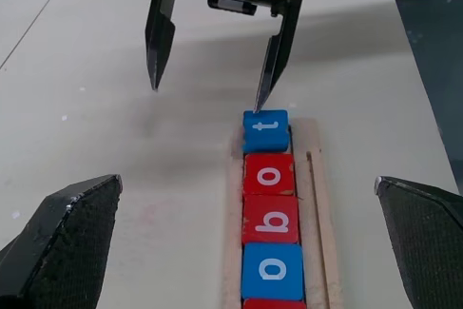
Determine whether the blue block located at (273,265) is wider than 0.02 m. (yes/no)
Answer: yes
